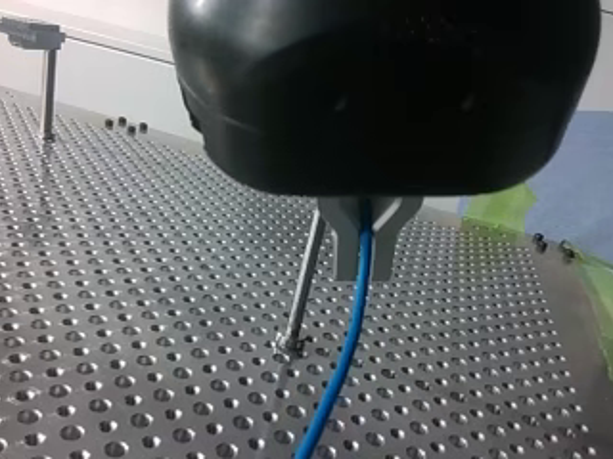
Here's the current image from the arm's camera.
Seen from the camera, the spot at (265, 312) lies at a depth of 37 centimetres.
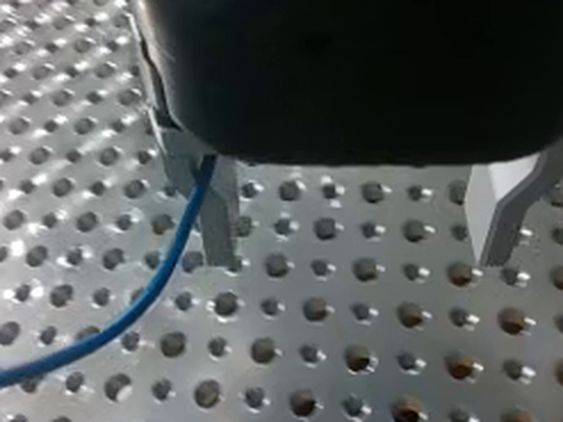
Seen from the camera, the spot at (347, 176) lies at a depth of 23 centimetres.
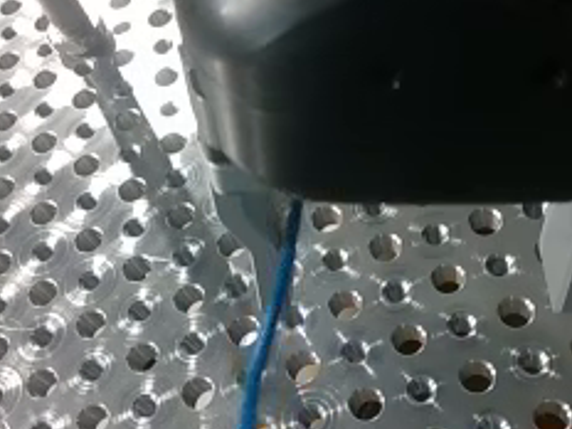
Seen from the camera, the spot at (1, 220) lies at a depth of 24 centimetres.
